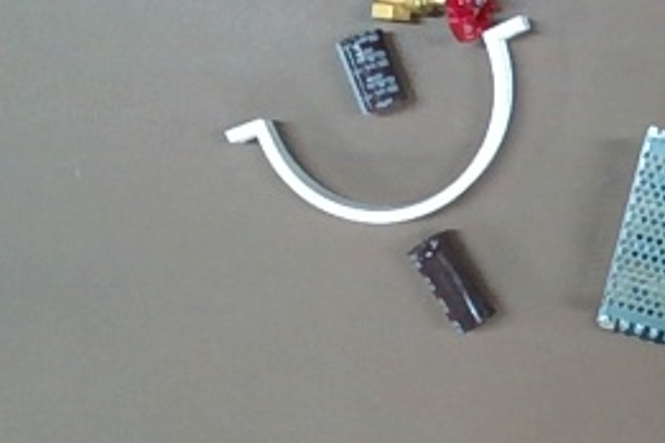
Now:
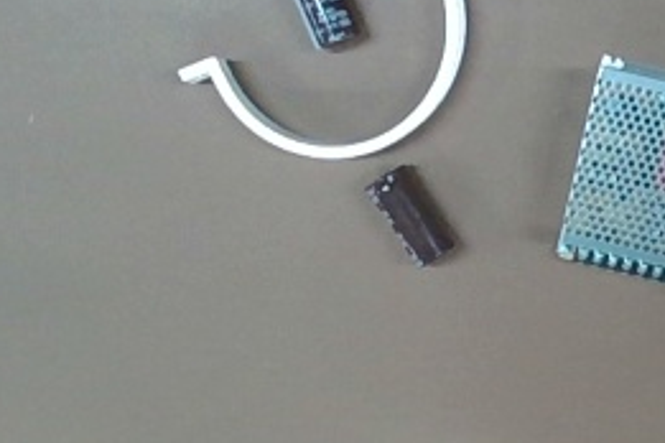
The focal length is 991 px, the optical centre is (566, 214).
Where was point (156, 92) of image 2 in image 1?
[201, 151]
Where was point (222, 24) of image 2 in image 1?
[269, 85]
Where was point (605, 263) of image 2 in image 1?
[646, 335]
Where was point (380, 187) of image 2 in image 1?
[423, 252]
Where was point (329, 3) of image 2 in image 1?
[378, 70]
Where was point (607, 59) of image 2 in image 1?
[654, 131]
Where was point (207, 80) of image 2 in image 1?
[253, 141]
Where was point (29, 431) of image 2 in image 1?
out of view
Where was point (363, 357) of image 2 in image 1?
[398, 421]
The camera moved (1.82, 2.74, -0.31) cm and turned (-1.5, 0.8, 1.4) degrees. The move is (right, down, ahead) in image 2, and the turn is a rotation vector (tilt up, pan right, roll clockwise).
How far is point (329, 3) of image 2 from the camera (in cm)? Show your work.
Same point in image 1: (378, 70)
Lens distortion: small
With the camera's turn undone = (378, 70) rotated by (1.5, -0.8, -1.4) degrees = (359, 48)
Parallax in y = 48 - 3 = 45 px
Pixels from centre = 48 - 214 = -166 px
Depth = (focal length · move down - pixels from centre · move ahead) / parallax = (991 · 2.74 - (-166) · (-0.31)) / 45 = (2715.34 - 51.46) / 45 = 2663.88 / 45 = 59.2 cm
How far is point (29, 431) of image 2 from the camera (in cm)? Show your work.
Same point in image 1: out of view, so can't triangulate
Estimated depth ≈ 67.5 cm
